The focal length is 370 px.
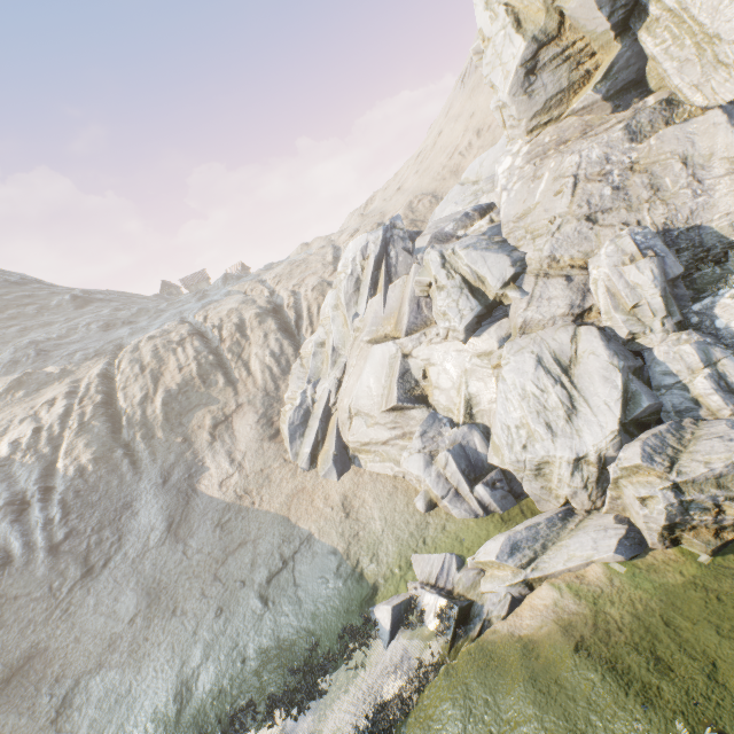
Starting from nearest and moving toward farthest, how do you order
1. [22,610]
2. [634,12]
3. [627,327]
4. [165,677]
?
[627,327]
[165,677]
[634,12]
[22,610]

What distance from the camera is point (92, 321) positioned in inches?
2190

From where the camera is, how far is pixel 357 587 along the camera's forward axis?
14102 millimetres

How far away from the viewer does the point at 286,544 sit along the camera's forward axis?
57.1 ft

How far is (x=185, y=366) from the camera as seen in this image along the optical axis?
32938 millimetres

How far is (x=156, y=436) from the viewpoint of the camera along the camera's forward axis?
26.8m

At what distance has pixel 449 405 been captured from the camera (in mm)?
17500

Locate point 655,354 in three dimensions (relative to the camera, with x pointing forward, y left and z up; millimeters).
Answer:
(12594, -9898, 413)

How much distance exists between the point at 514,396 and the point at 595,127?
13431mm

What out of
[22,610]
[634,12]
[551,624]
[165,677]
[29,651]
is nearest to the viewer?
[551,624]

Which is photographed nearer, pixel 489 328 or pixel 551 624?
pixel 551 624

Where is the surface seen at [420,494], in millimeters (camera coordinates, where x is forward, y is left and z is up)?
(16078, -2336, -5602)

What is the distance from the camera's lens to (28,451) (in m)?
27.2

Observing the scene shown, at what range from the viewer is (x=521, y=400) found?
14.1 m

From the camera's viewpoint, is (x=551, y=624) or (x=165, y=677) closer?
(x=551, y=624)

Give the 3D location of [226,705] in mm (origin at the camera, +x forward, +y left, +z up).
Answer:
(12258, 4692, -11319)

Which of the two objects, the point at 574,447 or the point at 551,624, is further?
the point at 574,447

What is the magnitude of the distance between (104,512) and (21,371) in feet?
103

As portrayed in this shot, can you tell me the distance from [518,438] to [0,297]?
100804mm

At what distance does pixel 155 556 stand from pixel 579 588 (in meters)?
19.5

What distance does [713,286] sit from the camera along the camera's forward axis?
1243 centimetres

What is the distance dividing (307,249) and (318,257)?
17.0m

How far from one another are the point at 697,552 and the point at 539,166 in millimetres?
17411
